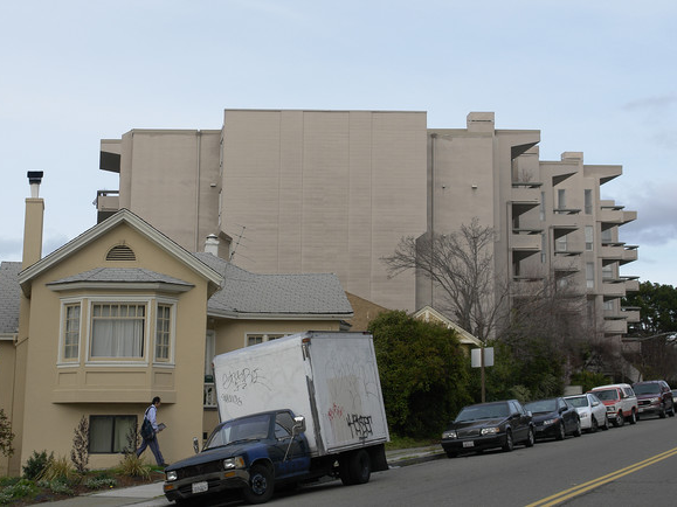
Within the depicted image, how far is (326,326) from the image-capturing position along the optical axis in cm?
2706

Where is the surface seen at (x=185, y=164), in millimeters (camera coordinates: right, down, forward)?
(-10650, -6220, 63469)

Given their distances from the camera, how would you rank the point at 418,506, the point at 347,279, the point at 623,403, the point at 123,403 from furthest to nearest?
the point at 347,279 > the point at 623,403 > the point at 123,403 > the point at 418,506

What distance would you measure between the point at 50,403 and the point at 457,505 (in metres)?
12.6

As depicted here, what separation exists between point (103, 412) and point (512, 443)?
34.2 ft

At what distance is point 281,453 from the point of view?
49.7 feet

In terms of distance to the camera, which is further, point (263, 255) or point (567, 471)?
point (263, 255)

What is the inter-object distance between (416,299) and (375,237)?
5556 millimetres

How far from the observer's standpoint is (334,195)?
58.6 metres

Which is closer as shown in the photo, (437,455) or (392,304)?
(437,455)

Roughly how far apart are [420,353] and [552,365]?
15986 mm

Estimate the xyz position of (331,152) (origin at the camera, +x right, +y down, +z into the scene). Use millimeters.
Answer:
(-452, -6512, 58874)

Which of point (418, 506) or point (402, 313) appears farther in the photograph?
point (402, 313)

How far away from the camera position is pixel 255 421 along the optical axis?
1583 centimetres

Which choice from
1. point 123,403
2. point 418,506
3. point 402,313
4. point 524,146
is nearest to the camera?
point 418,506

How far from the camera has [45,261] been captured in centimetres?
2246

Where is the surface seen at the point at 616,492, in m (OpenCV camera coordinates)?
(4.22, 3.63, 13.93)

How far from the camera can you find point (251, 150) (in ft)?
193

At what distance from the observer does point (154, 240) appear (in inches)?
909

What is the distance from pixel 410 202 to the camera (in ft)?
192

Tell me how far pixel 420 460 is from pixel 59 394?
29.7ft

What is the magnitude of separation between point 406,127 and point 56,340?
3998 centimetres

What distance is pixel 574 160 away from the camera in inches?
3100
